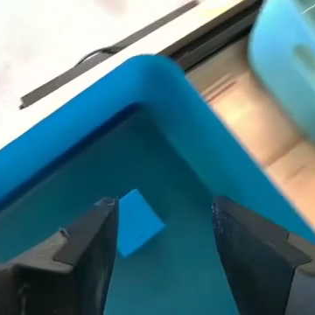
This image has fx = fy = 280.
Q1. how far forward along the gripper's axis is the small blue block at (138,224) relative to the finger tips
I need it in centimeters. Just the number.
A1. 5.0

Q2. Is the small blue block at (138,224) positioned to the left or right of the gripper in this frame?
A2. left

